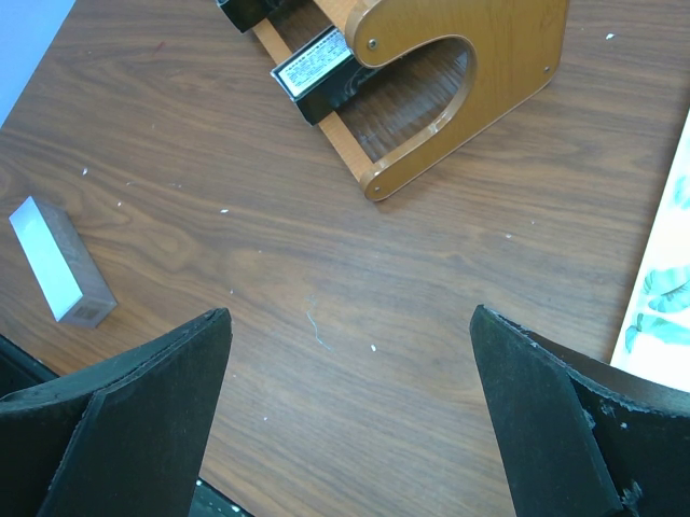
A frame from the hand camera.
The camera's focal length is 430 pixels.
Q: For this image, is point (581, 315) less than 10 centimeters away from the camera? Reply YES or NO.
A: NO
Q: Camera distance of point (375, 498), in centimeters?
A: Around 31.2 centimeters.
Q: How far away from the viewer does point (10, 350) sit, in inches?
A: It's roughly 18.7 inches from the lens.
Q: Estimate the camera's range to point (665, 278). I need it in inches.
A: Somewhere near 11.2 inches.
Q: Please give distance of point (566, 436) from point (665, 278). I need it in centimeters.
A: roughly 26.6 centimeters
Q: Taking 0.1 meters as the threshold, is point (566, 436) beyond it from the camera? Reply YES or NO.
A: NO
